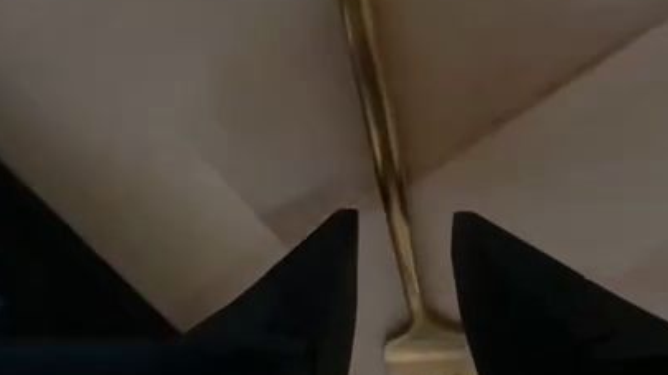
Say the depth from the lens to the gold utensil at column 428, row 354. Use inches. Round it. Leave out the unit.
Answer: 5
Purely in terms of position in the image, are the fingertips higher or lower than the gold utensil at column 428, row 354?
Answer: higher
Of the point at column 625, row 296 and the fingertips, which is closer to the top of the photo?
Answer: the fingertips
